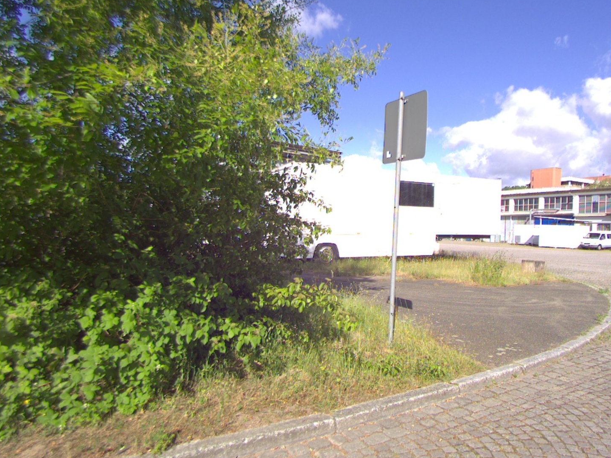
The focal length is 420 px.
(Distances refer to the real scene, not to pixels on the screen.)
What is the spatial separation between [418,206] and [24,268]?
49.5 ft

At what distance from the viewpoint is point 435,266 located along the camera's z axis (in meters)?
13.8

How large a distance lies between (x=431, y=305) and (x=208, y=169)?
572 cm

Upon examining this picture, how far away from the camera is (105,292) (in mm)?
4174

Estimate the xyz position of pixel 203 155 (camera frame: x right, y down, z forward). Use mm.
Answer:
(-708, -492, 2985)

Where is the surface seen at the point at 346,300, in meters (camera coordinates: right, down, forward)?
(0.66, 1.07, 6.47)

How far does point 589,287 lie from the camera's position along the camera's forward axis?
10688 mm

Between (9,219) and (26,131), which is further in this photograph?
(9,219)

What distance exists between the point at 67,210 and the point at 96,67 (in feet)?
6.78

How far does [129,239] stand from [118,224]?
0.22 m

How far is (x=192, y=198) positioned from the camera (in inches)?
124

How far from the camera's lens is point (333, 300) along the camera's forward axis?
21.2ft

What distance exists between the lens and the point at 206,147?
123 inches

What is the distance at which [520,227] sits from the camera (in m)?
55.5

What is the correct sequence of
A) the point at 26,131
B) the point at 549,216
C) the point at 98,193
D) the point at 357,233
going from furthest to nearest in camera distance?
1. the point at 549,216
2. the point at 357,233
3. the point at 98,193
4. the point at 26,131

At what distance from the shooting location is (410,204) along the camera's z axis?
1674 centimetres

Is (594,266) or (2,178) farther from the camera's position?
(594,266)

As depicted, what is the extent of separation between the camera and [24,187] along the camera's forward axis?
2.54 meters

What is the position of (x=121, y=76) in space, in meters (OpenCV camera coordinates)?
(-0.89, -0.72, 2.13)

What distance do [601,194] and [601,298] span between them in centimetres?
5205

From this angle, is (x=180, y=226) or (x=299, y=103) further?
(x=180, y=226)

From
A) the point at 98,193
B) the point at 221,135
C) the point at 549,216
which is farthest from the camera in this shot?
the point at 549,216

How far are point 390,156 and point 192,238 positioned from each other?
2486 mm
